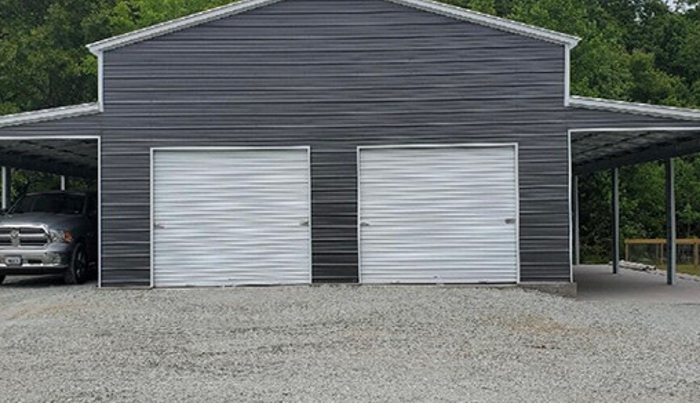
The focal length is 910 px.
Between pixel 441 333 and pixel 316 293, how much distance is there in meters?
3.93

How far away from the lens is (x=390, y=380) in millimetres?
8197

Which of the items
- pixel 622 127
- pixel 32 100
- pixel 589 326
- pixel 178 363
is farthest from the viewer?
pixel 32 100

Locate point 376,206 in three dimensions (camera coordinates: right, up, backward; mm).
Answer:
(465, -84, -15821)

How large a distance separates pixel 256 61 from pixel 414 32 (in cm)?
279

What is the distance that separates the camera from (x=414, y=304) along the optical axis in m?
13.0

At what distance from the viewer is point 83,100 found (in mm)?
34099

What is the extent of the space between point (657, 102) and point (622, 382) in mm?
37287

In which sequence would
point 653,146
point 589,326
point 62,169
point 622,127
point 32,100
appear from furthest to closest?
point 32,100 > point 62,169 > point 653,146 > point 622,127 > point 589,326

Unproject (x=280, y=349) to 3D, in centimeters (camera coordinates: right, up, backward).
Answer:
(-75, -159, -977)

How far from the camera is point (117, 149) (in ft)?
52.0

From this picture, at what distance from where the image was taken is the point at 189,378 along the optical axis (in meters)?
8.21

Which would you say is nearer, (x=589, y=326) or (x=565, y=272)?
(x=589, y=326)

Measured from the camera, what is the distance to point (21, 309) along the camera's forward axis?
12946 millimetres

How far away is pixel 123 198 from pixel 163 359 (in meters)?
7.20

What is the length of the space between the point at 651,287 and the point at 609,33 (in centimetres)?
2848

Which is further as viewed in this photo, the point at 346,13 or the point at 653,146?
the point at 653,146

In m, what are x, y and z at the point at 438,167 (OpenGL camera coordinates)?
(1.54, 0.58, -15.81)

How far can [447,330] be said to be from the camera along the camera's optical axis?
11046 millimetres

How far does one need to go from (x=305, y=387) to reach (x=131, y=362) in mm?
2064

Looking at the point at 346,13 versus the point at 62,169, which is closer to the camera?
the point at 346,13

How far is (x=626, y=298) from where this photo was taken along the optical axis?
627 inches

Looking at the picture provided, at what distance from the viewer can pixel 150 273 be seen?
1580 cm
